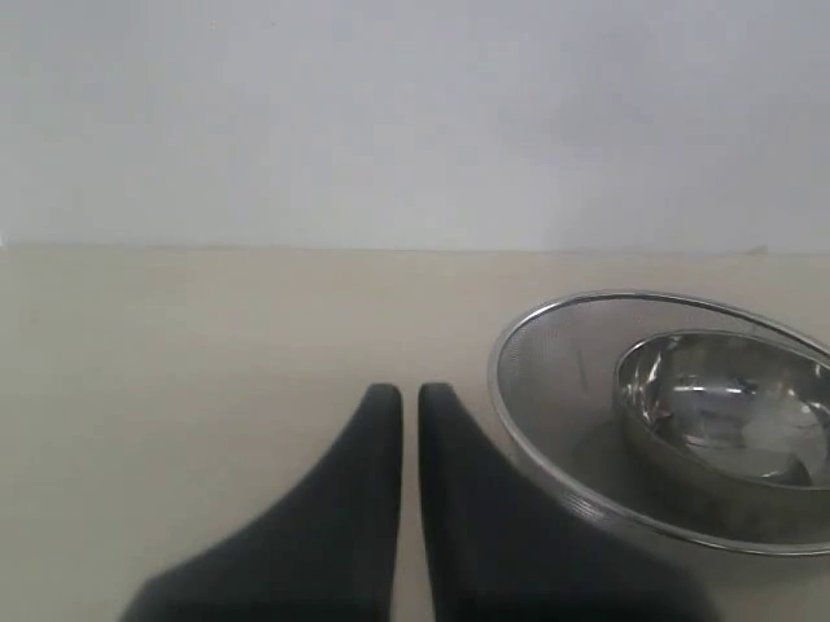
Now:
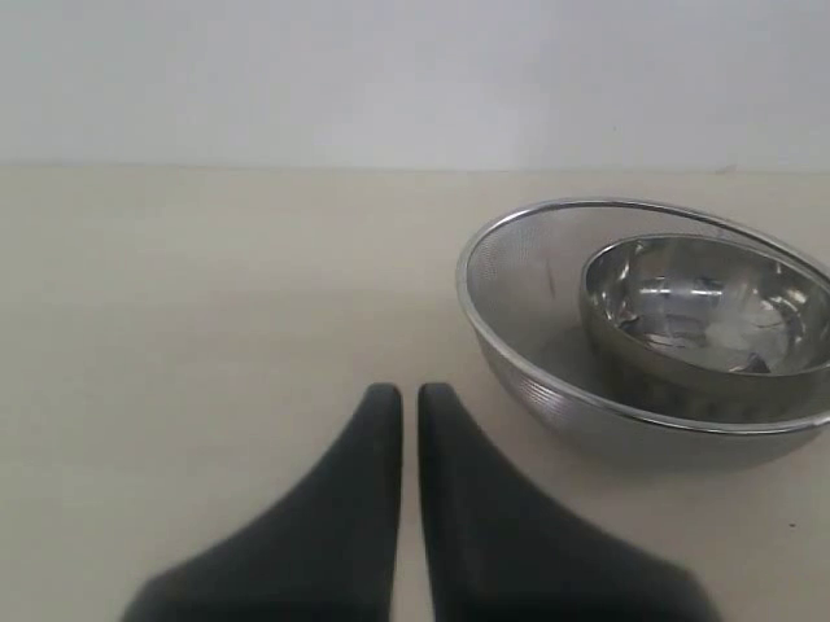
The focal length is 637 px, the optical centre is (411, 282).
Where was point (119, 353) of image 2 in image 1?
[161, 442]
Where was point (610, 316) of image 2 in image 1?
[644, 413]
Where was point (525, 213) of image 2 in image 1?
[556, 305]
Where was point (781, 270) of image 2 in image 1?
[819, 371]
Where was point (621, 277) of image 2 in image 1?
[654, 374]
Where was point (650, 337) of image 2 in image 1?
[685, 437]
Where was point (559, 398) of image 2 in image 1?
[591, 509]
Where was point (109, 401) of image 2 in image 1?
[150, 493]
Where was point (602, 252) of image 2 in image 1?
[635, 347]
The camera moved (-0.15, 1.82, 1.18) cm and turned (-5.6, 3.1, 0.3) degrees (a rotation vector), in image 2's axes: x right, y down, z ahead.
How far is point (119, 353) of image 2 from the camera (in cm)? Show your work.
Match in image 1: (161, 442)
Lens distortion: small
Without the rotation = (161, 442) rotated by (5.6, -3.1, -0.3) degrees = (126, 381)
Parallax in y = 381 − 353 = 28 px
Pixels from centre = 381 − 282 = 99 px
Depth = (focal length × move down − pixels from centre × move ahead) ÷ parallax = (637 × 1.82 − 99 × 1.18) ÷ 28 = (1159.34 − 116.82) ÷ 28 = 1042.52 ÷ 28 = 37.2 cm
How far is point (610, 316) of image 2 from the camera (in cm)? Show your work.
Match in image 1: (644, 413)
Lens distortion: small
Without the rotation = (644, 413) rotated by (5.6, -3.1, -0.3) degrees = (603, 346)
Parallax in y = 346 − 316 = 30 px
Pixels from centre = 346 − 282 = 64 px
Depth = (focal length × move down − pixels from centre × move ahead) ÷ parallax = (637 × 1.82 − 64 × 1.18) ÷ 30 = (1159.34 − 75.52) ÷ 30 = 1083.82 ÷ 30 = 36.1 cm
